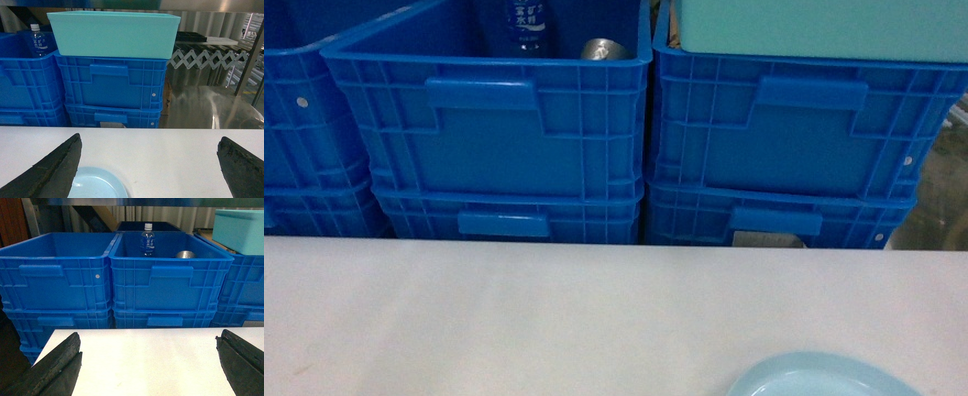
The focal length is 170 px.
> How far away does the blue tray at (96, 185) sit from the point where this was shot (inches)? Number only.
13.6
> Self-check: in my camera frame, up or down to aim at the blue tray at (96, 185)?
down
> what sideways move puts the gripper in line with the blue tray at (96, 185) (inches)?
3.6 to the left
